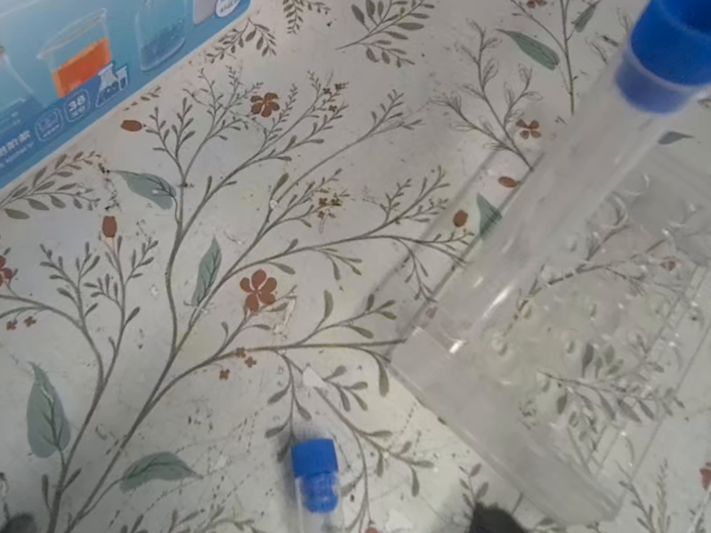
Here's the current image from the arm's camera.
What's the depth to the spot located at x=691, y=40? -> It's about 98mm away.
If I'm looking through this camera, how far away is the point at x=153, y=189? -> About 250mm.
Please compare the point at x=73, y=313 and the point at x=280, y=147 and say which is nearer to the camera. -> That would be the point at x=73, y=313.
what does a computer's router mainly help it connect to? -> a network or the internet
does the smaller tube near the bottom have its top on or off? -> on, it's capped
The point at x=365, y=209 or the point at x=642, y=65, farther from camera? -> The point at x=365, y=209 is further away.
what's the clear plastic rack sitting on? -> a floral-patterned surface
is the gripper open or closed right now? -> looks open, tips apart
